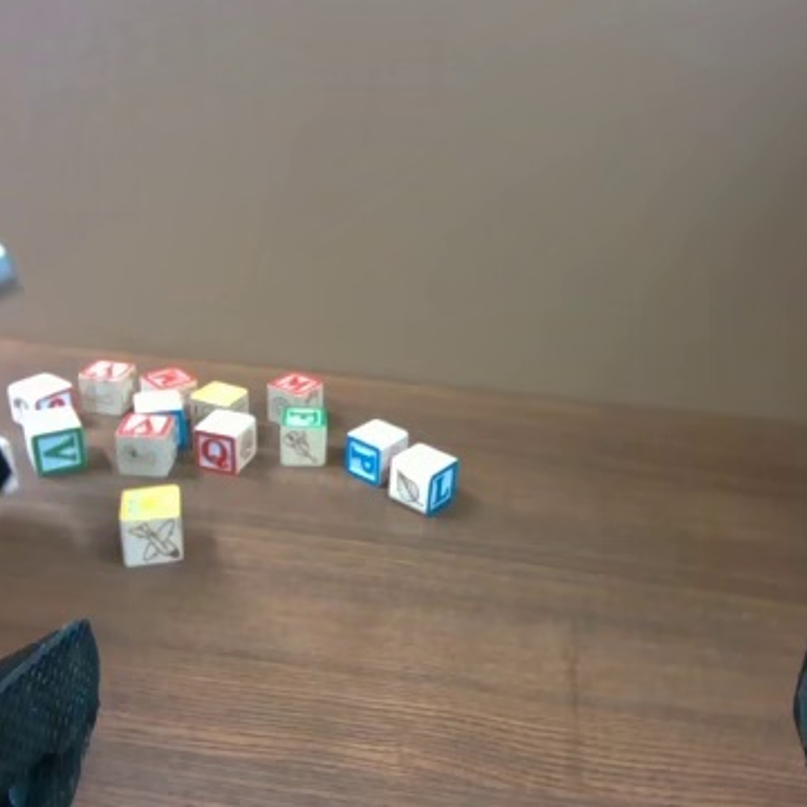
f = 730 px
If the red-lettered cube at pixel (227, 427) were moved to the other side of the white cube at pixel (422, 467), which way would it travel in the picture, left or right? right
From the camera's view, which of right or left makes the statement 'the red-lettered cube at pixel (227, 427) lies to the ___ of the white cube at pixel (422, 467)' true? left
